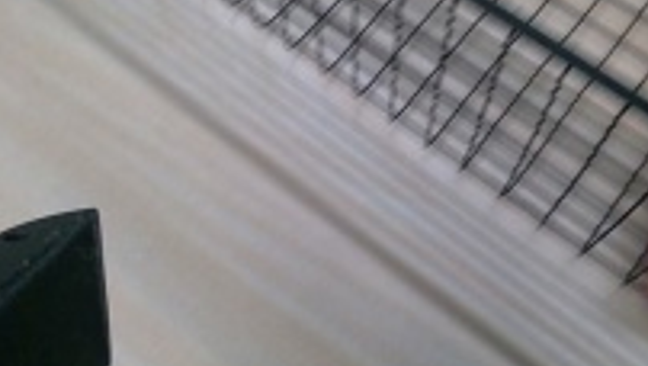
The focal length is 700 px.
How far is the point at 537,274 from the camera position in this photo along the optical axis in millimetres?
187

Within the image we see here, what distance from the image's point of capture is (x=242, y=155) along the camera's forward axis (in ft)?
0.68

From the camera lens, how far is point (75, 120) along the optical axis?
0.700ft

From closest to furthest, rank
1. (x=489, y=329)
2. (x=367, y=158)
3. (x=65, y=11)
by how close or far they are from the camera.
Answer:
(x=489, y=329) → (x=367, y=158) → (x=65, y=11)

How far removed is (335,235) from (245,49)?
6.7 cm

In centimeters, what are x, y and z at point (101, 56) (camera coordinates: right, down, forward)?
(-6.9, -4.0, 22.1)

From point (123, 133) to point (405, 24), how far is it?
9.3 cm

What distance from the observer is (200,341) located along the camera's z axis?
0.612 ft

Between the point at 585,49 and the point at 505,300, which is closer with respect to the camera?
the point at 505,300

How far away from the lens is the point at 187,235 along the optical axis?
0.20 meters

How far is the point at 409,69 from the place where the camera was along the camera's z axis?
8.39 inches

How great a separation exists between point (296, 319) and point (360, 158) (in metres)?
0.05

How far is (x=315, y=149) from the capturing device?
20.5cm

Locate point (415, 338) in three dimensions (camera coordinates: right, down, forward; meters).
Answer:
(0.024, 0.041, 0.183)

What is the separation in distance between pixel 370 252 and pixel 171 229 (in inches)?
2.21

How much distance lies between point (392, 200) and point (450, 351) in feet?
0.15

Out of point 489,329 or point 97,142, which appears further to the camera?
point 97,142

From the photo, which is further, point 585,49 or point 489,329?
point 585,49

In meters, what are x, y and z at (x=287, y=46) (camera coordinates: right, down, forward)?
(-0.011, -0.043, 0.219)

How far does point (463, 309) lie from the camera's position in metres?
0.18

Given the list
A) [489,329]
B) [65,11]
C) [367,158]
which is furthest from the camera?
[65,11]

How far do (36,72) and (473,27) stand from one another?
0.445ft

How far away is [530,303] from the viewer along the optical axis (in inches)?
7.27
